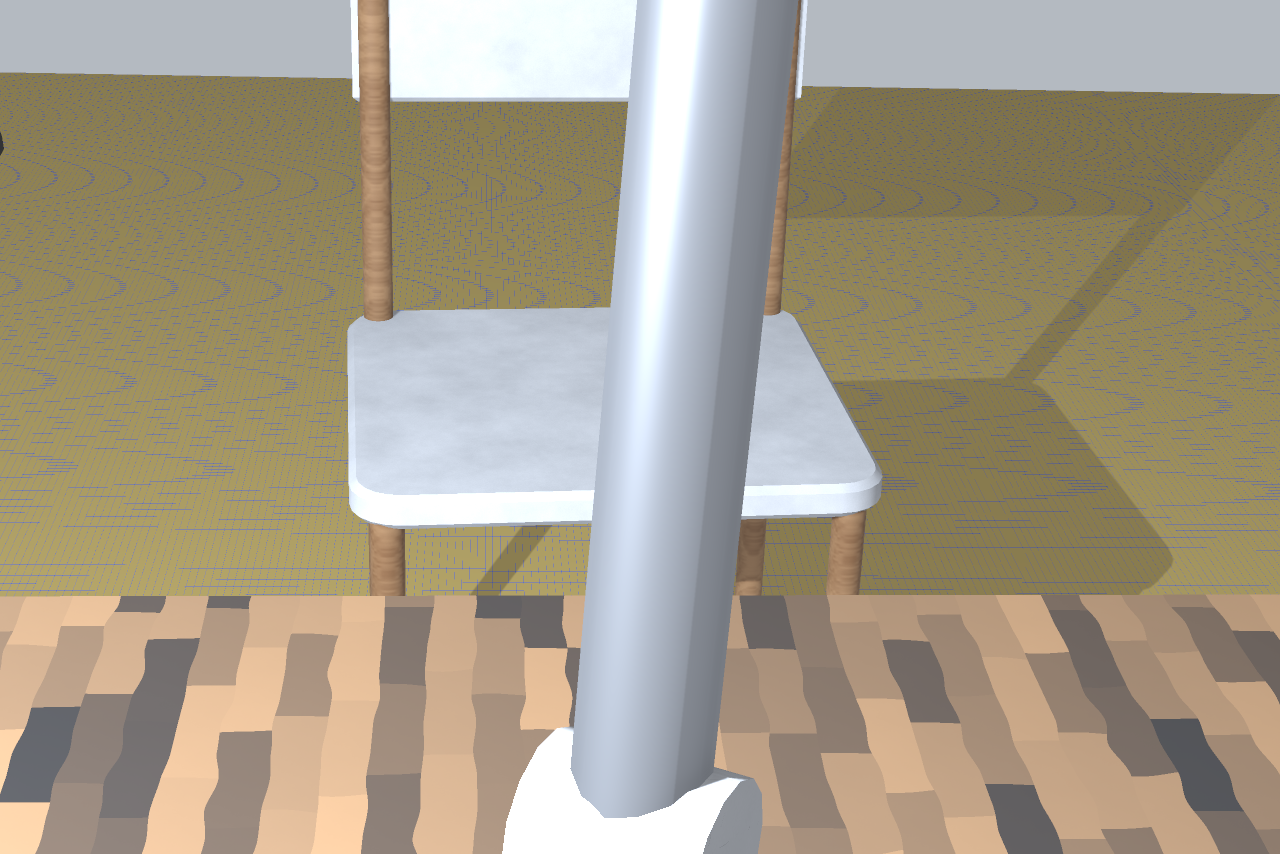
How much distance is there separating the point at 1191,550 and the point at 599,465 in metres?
2.152

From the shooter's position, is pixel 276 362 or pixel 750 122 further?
pixel 276 362

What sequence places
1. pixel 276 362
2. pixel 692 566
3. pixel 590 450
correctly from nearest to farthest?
pixel 692 566
pixel 590 450
pixel 276 362

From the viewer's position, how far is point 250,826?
0.947m

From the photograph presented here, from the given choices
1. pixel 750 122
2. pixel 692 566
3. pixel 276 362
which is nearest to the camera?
pixel 750 122

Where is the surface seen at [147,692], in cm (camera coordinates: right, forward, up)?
(-25.0, 104.9, -13.5)

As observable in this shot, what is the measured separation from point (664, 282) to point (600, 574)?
8.9cm

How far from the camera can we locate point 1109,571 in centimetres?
255.3

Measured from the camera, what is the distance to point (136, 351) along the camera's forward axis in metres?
3.090

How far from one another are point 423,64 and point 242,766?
3.386 feet

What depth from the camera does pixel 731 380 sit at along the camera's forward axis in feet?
1.860

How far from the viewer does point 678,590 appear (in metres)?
0.581

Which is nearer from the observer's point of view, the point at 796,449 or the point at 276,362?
the point at 796,449

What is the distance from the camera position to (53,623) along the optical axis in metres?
1.109

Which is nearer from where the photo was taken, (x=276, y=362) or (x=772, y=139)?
(x=772, y=139)

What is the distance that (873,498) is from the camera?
1.702 meters

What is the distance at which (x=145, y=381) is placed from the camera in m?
2.988

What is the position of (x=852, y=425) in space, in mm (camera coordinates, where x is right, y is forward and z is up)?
(184, 1793, 1)

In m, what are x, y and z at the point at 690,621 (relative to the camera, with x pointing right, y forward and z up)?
(0.014, 0.585, -0.055)

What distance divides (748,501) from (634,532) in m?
1.101

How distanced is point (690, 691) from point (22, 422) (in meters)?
2.412

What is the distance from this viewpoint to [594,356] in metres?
1.917

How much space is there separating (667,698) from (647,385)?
3.66 inches
